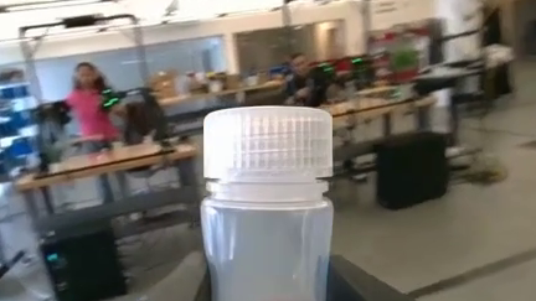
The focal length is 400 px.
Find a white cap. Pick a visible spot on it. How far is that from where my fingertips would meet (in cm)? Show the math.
Where the fingertips would meet: at (273, 274), depth ≈ 11.0 cm
White cap: at (267, 143), depth ≈ 8.9 cm
Ahead = object depth - fingertip depth = 8.9 - 11.0 = -2.1 cm
Right of the fingertips ≈ -0.3 cm
Down from the fingertips ≈ -3.3 cm
Straight-line distance = √(ahead² + right² + down²) = √((-2.1)² + (-0.3)² + (-3.3)²) = 3.9 cm
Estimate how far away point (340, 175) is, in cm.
384.8
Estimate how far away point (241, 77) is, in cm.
505.4
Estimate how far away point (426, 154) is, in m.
3.286
